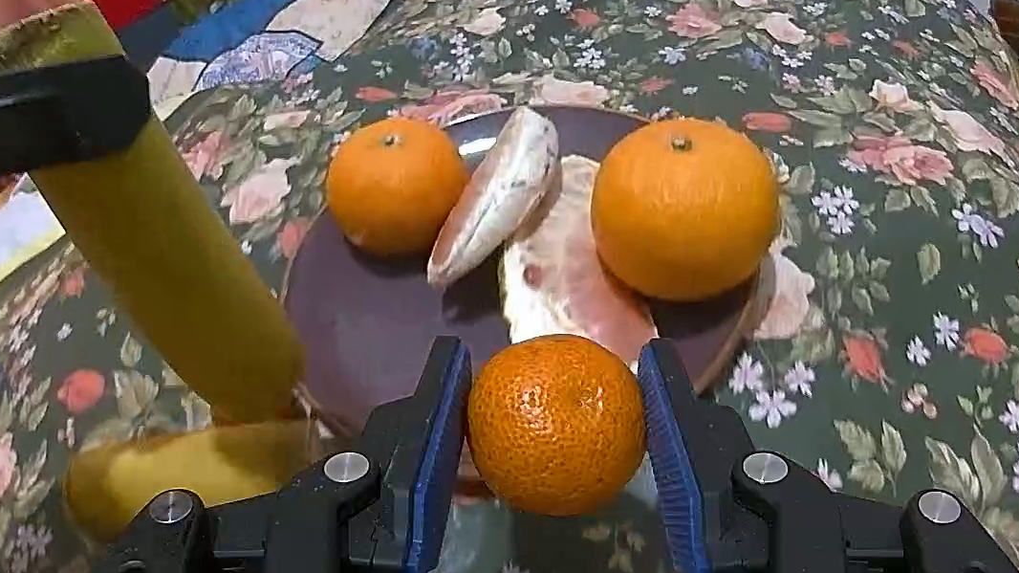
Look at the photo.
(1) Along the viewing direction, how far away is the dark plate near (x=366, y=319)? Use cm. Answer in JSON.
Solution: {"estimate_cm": 23.4}
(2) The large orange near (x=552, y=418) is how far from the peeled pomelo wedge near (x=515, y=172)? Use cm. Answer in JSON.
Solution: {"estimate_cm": 13.5}
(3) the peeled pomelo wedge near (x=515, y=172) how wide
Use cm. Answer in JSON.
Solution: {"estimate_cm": 2.7}
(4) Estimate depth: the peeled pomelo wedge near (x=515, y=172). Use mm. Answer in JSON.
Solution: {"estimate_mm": 223}
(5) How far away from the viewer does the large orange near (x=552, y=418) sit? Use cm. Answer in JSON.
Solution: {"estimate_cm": 9.9}
